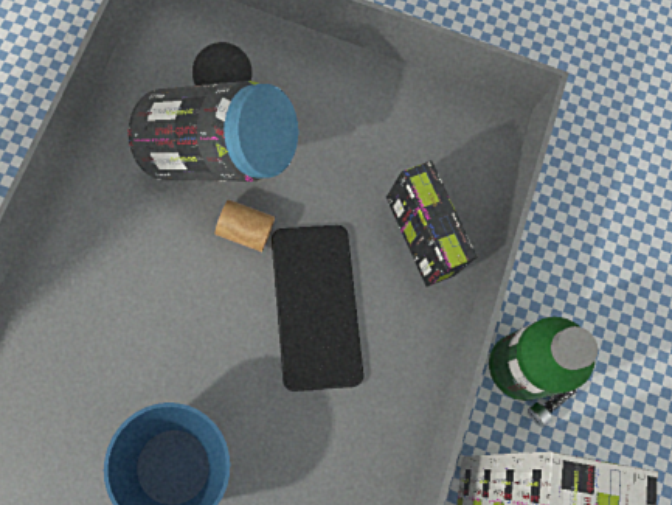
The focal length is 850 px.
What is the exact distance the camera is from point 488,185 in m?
0.79

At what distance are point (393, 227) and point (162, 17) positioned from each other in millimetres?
296

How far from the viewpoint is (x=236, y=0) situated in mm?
805

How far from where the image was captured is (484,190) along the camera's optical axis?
2.596 feet

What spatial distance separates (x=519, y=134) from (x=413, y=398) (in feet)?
0.88

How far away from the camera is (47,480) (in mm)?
682

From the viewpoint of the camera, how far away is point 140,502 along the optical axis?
2.146 ft

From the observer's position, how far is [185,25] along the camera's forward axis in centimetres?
79.4

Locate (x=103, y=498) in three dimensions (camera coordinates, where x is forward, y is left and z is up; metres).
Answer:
(0.684, 0.187, -0.197)

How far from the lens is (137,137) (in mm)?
697

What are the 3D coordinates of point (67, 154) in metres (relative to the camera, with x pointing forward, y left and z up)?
(0.749, 0.241, 0.088)

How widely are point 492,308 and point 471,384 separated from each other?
0.06m

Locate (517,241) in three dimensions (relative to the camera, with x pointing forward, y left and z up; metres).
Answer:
(0.706, -0.147, 0.009)

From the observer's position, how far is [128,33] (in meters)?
0.79

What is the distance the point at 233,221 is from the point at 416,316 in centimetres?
18.0

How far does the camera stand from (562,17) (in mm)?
850
